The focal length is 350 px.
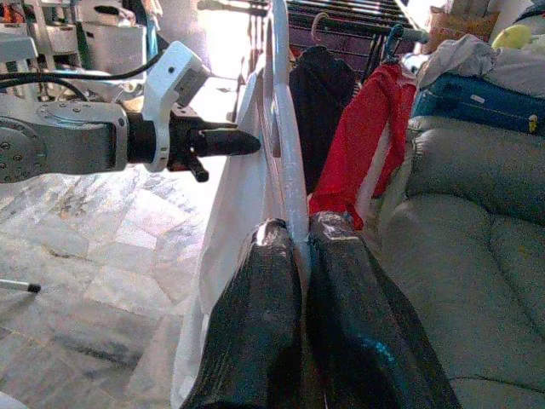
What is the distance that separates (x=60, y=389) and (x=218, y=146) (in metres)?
0.818

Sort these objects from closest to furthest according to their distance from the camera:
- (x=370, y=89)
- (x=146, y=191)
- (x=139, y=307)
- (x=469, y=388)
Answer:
(x=469, y=388)
(x=370, y=89)
(x=139, y=307)
(x=146, y=191)

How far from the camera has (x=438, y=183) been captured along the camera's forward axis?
88.7cm

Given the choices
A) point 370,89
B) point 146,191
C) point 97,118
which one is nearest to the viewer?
point 97,118

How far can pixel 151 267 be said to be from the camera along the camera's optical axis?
1.132 meters

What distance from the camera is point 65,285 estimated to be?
1.034m

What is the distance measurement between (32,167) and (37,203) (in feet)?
4.378

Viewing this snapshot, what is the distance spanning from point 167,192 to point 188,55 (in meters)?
1.303

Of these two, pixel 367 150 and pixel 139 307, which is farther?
pixel 139 307

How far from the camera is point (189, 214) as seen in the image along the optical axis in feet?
4.633

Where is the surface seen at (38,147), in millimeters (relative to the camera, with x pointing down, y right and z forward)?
(-39, -172, 252)

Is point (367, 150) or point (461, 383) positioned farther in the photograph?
point (367, 150)

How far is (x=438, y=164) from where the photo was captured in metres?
0.876

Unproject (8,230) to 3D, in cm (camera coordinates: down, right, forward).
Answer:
(10.5, -93.3, 120.9)

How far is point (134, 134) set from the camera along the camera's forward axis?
0.289 metres

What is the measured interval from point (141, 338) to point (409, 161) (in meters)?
0.864

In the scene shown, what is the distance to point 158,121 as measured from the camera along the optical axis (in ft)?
0.958

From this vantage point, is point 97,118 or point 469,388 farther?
point 469,388

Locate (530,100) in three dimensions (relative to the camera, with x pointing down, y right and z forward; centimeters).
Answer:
(-30.1, 77.1, 102.3)

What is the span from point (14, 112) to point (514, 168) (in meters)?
1.014

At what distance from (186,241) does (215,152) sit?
995 mm

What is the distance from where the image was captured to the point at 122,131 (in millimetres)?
280

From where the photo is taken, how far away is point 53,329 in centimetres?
91.5
